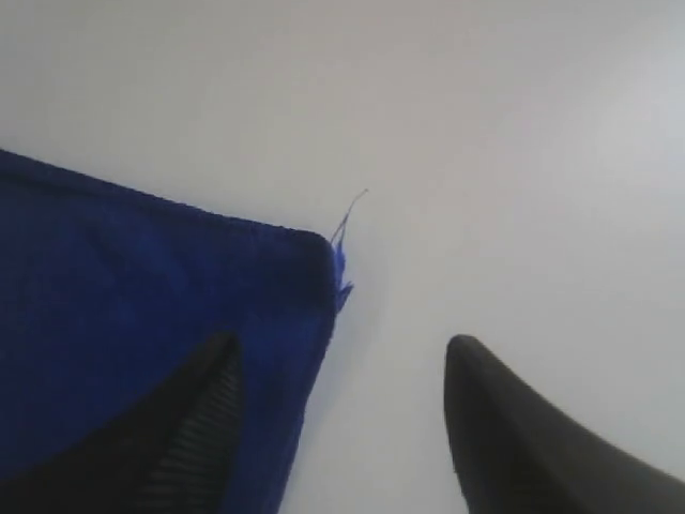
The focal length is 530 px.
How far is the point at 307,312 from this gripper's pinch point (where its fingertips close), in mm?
98

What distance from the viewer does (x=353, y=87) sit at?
0.235 meters

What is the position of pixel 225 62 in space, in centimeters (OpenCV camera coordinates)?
(-5.2, -7.7, 23.6)

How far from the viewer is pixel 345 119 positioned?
0.762 ft

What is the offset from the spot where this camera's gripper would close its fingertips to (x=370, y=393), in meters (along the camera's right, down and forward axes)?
(0.010, 0.030, 0.094)

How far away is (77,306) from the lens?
0.714 feet

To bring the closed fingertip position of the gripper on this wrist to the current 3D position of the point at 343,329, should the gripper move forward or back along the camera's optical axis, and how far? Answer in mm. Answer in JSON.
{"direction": "forward", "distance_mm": 98}

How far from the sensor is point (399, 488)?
0.208m

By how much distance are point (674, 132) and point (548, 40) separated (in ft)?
0.222

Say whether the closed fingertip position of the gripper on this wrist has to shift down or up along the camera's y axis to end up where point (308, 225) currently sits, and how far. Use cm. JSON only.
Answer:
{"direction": "up", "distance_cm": 3.8}

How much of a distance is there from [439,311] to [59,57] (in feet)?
0.655

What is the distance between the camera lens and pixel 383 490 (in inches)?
8.20

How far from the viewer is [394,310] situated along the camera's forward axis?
21.9 centimetres

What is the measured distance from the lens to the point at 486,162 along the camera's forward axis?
22.9cm

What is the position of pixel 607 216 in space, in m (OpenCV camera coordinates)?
(0.113, -0.008, 0.226)

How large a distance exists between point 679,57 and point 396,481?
0.220 m

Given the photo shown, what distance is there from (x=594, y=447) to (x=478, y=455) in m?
0.026

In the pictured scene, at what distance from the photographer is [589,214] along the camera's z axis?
0.226m

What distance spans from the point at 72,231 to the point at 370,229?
0.410 ft

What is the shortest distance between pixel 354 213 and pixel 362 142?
32 millimetres

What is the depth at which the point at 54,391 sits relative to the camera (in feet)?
0.698

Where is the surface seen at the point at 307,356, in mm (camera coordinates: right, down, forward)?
(-14, 49, 214)
